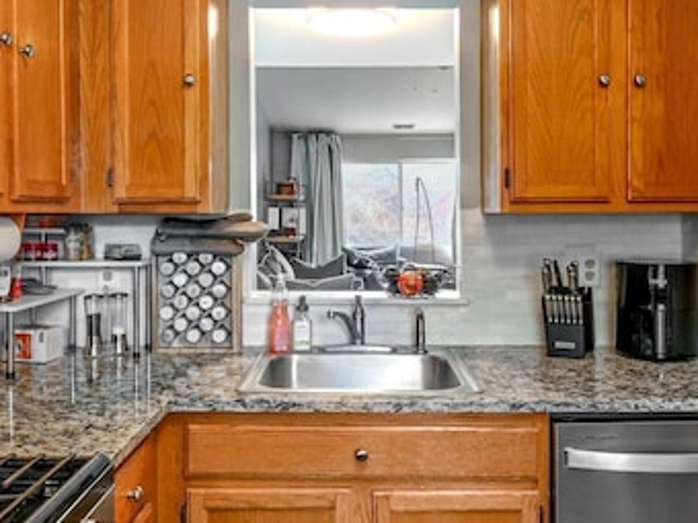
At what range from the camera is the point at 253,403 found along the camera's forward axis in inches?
73.6

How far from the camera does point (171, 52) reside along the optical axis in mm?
2172

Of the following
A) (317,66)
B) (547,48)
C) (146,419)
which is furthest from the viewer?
(317,66)

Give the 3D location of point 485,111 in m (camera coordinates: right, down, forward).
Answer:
(0.48, -0.53, 2.45)

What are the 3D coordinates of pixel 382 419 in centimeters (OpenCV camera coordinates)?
(9, 41, 188)

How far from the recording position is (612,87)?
216 cm

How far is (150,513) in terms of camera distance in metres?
1.81

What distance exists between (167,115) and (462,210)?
1078 mm

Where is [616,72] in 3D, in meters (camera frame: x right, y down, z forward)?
(0.83, -0.59, 2.16)

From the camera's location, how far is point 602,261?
254 cm

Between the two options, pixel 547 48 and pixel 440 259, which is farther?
pixel 440 259

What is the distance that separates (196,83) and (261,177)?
0.63 metres

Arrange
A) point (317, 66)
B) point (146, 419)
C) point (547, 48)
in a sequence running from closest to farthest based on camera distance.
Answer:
point (146, 419)
point (547, 48)
point (317, 66)

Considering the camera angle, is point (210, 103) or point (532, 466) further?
point (210, 103)

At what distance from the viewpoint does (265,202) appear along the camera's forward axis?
9.25 ft

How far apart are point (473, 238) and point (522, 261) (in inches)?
7.6

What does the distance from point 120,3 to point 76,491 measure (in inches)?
59.1

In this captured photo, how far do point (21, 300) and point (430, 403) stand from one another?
1294 mm

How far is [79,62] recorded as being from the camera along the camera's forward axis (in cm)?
216

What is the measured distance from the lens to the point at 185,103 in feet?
7.14

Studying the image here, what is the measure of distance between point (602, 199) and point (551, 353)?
0.53 meters

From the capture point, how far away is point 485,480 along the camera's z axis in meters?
1.87

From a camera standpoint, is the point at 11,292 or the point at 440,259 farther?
the point at 440,259
